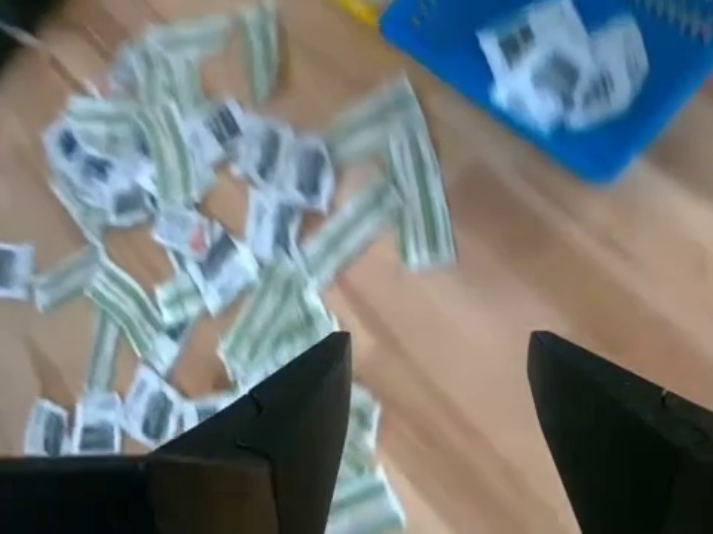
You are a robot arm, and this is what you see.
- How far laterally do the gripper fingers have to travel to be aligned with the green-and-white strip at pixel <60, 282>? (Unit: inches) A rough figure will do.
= 12 to the left
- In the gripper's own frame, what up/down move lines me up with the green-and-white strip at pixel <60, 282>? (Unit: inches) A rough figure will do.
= 4 down
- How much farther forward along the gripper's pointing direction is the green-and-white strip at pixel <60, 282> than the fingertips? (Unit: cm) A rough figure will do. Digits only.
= 29
